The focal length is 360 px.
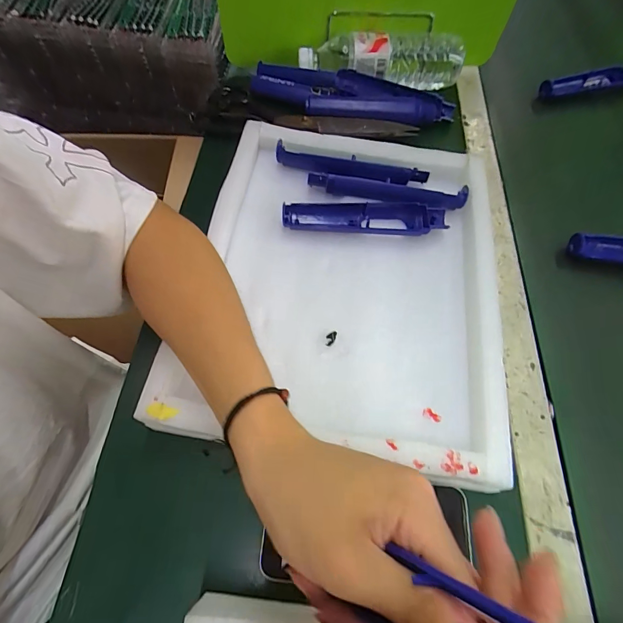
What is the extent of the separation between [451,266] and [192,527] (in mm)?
325

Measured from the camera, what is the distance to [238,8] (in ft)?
1.901

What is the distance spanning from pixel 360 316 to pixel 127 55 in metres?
0.786

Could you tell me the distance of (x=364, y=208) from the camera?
389 millimetres

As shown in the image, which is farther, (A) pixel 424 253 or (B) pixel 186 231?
(A) pixel 424 253

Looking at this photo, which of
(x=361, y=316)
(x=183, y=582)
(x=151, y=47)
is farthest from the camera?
(x=151, y=47)

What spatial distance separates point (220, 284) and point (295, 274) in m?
0.110

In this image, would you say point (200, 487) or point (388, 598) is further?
point (200, 487)

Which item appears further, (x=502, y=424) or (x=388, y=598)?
(x=502, y=424)

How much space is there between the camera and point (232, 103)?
1.611 ft

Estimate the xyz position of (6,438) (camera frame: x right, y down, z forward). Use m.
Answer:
(-0.251, 0.105, 0.295)

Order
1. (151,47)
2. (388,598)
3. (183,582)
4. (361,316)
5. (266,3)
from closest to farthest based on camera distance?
(388,598) → (183,582) → (361,316) → (266,3) → (151,47)

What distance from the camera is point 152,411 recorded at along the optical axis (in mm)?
272

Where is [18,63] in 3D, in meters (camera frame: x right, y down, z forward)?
(-0.631, -0.533, 0.772)

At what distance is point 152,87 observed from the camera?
785 millimetres

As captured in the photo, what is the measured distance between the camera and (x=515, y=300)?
0.386m

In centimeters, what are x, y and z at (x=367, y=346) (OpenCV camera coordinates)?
(5.2, 3.2, 33.4)

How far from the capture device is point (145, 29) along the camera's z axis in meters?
0.753

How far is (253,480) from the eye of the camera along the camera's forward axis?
191 mm

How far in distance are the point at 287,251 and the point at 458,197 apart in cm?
19.3

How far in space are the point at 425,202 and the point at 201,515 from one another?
367mm

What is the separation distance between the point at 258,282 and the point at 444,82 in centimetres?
42.7

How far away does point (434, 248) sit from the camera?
14.69 inches
